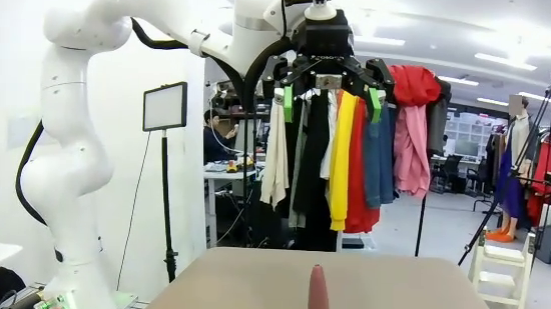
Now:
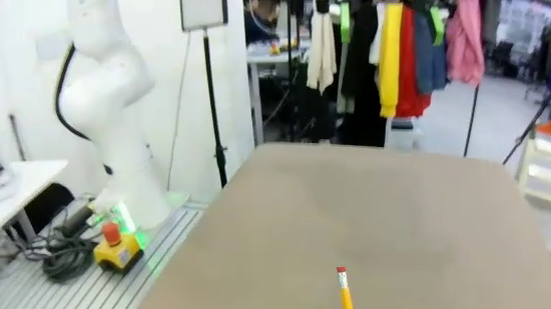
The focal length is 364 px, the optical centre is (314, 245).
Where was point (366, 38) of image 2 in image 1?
[317, 153]
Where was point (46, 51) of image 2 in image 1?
[15, 135]
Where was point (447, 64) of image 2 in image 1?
[395, 177]
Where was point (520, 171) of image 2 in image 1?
[472, 275]
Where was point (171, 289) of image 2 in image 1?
out of view
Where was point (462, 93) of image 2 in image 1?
[410, 209]
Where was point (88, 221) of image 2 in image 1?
[35, 306]
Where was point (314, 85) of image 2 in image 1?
[267, 200]
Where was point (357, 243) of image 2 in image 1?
out of view
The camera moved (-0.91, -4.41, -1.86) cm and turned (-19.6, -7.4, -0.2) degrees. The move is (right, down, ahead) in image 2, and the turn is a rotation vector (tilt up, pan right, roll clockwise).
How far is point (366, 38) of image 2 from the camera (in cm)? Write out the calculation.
Match in image 1: (317, 153)
Lens distortion: too large to triangulate
Depth by eye: about 151.4 cm
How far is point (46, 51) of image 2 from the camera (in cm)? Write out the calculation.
Match in image 1: (15, 135)
Lens distortion: too large to triangulate
Depth by eye: about 142.6 cm
